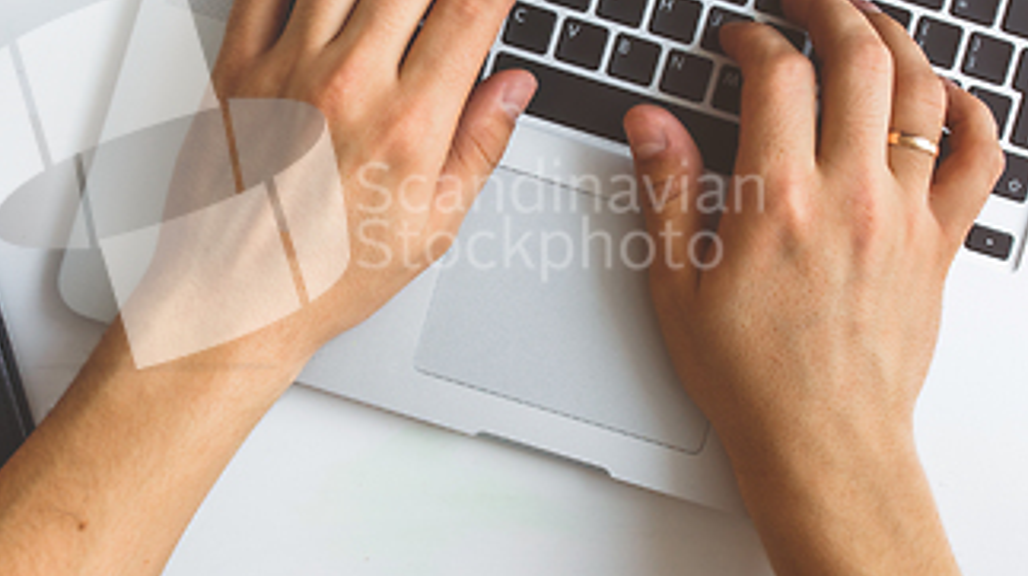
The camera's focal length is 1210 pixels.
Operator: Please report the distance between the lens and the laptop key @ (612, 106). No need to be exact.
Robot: Approximately 0.42 m.
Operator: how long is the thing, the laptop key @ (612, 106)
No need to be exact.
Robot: Approximately 0.09 m.
